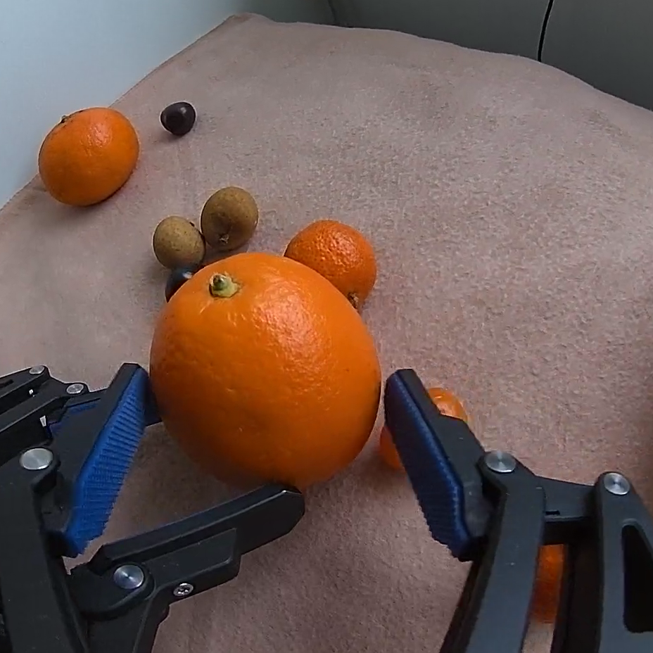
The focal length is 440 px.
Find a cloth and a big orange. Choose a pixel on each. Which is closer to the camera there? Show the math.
Cloth: at (540, 220), depth ~ 15.6 cm
Big orange: at (266, 372), depth ~ 9.6 cm
Comparison: 9.6 < 15.6
Closer: big orange
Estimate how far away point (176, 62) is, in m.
0.354
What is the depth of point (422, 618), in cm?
9.3
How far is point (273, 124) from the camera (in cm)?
25.4
